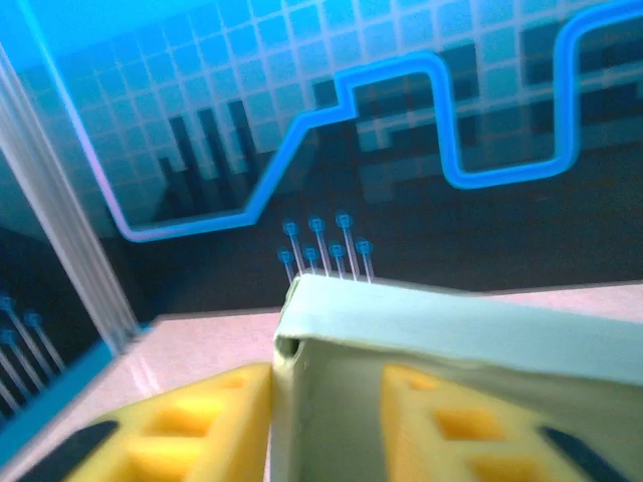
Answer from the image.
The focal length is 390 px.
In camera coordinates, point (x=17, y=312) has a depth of 0.52 meters.
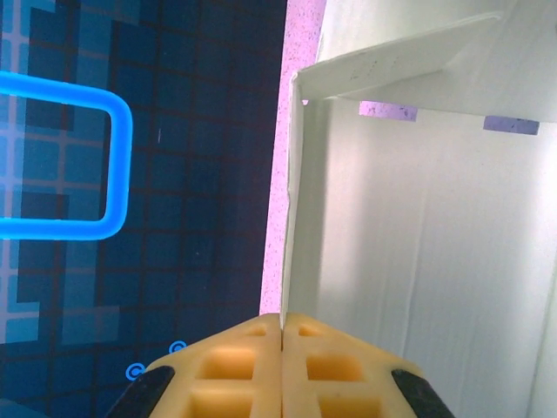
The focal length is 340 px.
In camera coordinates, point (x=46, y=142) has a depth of 0.28 meters.
